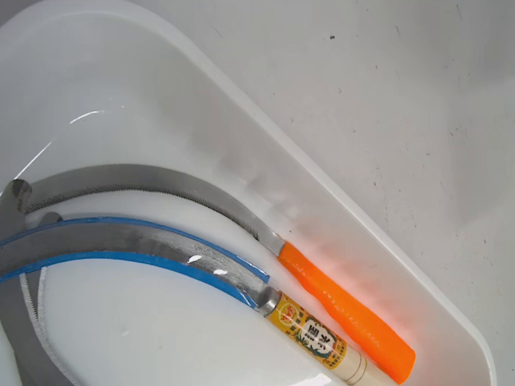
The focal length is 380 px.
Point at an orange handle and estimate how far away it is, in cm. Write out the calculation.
Position in the image: (372, 334)
Edges: (283, 248), (410, 372)
Size in pixels = sqrt((410 - 283)^2 + (372 - 248)^2) = 177 px
Actual size: about 13.9 cm
Distance from the camera = focal length * actual size / size in pixels = 380 * 13.9 / 177 = 29.8 cm
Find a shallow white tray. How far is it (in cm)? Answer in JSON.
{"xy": [86, 84], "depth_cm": 20.2}
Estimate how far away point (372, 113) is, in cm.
33.8
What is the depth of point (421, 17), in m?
0.371
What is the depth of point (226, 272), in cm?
24.5
